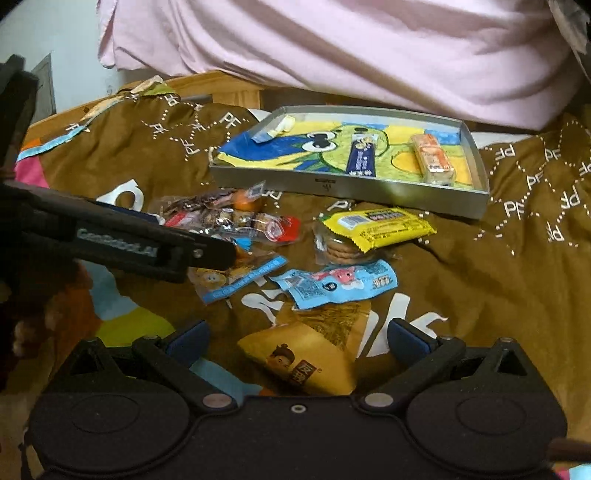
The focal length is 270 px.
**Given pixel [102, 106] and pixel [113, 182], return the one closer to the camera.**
pixel [113, 182]

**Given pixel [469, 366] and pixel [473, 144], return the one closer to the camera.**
pixel [469, 366]

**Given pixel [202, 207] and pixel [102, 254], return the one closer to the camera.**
pixel [102, 254]

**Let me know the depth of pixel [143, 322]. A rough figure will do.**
0.16 metres

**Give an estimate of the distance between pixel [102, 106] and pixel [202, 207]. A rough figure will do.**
0.40 metres

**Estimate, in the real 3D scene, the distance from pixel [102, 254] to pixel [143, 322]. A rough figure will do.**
0.08 metres

